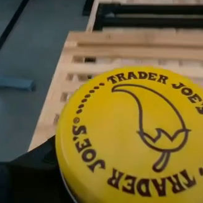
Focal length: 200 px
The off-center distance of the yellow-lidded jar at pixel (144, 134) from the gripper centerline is 0.2 cm right.
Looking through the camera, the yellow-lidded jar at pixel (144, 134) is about 6.3 cm away.
